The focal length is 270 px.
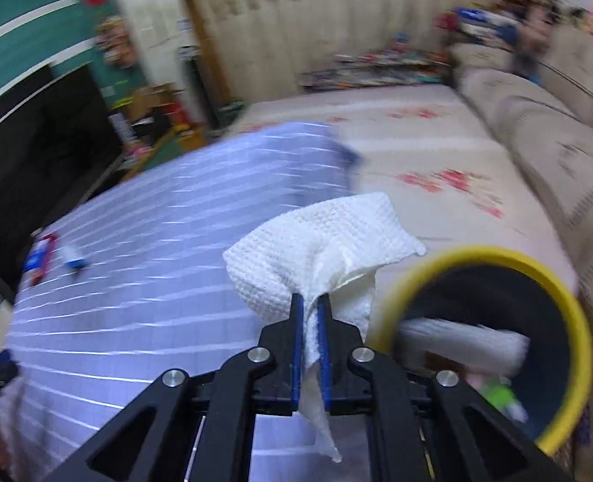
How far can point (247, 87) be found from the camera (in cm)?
244.2

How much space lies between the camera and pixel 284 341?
0.277 feet

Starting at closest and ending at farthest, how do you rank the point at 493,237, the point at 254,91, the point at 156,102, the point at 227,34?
the point at 493,237
the point at 156,102
the point at 227,34
the point at 254,91

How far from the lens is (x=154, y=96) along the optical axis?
1734 mm

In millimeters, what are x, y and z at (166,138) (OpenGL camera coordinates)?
(-1004, 777, -1811)

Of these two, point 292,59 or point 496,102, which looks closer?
point 496,102

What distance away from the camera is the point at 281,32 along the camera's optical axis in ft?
6.57

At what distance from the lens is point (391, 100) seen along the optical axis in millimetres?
1649

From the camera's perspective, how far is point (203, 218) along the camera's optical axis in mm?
304

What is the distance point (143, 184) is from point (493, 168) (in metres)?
1.29

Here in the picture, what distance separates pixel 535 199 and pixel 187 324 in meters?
1.23

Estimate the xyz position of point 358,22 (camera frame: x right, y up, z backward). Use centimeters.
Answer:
(54.8, 201.5, -184.8)

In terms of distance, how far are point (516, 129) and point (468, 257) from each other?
3.653 feet

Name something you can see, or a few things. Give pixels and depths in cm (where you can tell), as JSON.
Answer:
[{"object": "paper towel", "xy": [323, 245], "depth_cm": 14.1}, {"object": "sofa", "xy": [583, 158]}, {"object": "bin", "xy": [575, 321]}]

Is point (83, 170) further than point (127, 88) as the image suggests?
No

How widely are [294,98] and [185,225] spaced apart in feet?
7.26

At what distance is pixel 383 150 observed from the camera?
1.23 meters

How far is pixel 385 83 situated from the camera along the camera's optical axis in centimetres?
187.0
